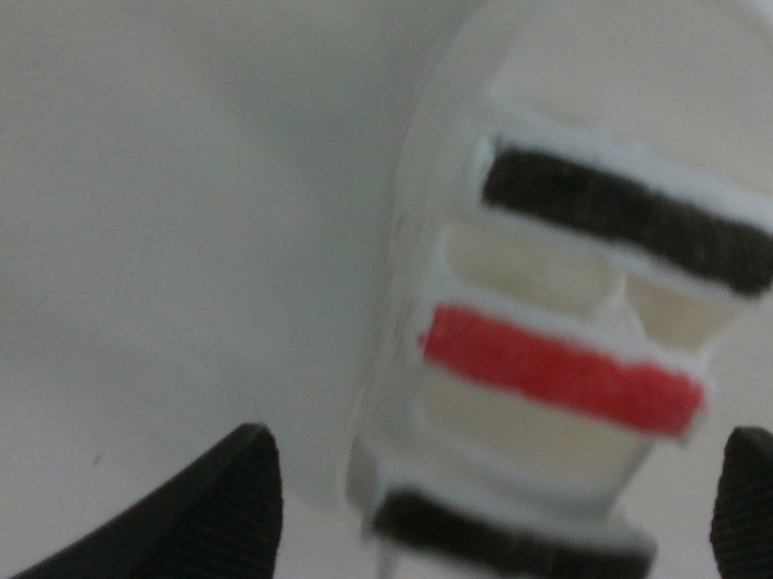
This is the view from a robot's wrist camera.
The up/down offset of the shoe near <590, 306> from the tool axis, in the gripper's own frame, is 3.1cm up.
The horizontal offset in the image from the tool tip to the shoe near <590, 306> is 1.3cm right.
